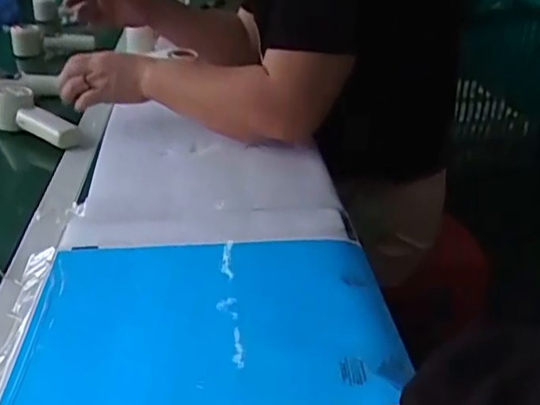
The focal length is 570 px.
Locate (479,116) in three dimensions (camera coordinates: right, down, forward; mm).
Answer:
(581, -238, 1624)

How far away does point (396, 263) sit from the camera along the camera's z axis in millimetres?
949

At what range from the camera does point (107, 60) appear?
749 mm

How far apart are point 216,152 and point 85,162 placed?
195 mm

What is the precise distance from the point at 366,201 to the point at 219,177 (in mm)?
377

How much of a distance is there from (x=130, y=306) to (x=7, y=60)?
1168 millimetres

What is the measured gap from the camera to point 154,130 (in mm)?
797

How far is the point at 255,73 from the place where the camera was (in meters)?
0.677

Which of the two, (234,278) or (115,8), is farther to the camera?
(115,8)

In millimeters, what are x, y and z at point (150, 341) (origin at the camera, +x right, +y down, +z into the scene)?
(-120, 139, 568)

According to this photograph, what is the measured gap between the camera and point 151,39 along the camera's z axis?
111.5 centimetres

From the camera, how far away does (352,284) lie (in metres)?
0.501

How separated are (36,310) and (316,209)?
0.983 feet

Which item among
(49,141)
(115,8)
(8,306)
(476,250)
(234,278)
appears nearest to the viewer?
(8,306)

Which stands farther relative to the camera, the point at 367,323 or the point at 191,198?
the point at 191,198

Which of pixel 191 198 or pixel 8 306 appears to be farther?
pixel 191 198

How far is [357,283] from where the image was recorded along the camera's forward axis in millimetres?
507

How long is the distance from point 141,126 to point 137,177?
193mm

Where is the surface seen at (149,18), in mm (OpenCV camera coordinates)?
(-211, -323, 995)

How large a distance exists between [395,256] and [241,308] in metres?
0.436

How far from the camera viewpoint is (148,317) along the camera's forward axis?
562 mm

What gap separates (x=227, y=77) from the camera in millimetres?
722

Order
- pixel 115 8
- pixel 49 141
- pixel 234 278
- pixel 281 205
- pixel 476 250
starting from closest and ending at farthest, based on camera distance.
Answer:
pixel 234 278 → pixel 281 205 → pixel 49 141 → pixel 115 8 → pixel 476 250
